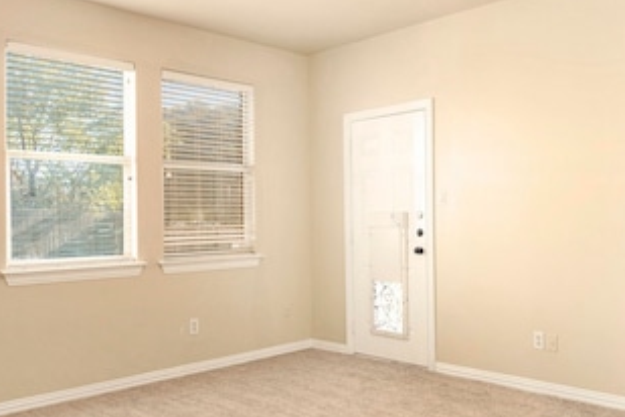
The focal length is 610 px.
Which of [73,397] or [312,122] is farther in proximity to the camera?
[312,122]

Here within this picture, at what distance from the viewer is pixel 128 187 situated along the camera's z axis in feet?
15.6

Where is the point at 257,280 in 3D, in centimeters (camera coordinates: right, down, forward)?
(-47, 64, 552)

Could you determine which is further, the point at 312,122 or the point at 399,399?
the point at 312,122

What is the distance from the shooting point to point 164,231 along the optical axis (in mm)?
4948

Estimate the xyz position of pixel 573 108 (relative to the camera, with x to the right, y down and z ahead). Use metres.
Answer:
(1.78, -0.68, 3.99)

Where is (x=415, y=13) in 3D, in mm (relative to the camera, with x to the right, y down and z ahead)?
(818, -1531, 4685)

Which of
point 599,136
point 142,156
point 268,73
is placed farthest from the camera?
point 268,73

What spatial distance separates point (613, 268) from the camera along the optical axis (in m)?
3.79

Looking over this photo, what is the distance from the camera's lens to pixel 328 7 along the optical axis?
4.54m

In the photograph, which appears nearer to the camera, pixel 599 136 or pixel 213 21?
pixel 599 136

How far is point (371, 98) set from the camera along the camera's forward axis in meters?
5.37

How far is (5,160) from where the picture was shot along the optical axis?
415cm

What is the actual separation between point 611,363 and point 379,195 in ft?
7.57

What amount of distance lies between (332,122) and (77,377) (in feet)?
9.89

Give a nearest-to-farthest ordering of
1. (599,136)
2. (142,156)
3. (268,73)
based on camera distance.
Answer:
(599,136), (142,156), (268,73)

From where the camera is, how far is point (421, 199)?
4.94 m

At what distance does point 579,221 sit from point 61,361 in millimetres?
3670

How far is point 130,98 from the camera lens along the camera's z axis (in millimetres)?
4761

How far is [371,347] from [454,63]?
253 cm

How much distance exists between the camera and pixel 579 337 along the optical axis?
3946mm

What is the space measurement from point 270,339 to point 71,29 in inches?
119

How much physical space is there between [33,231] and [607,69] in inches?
158
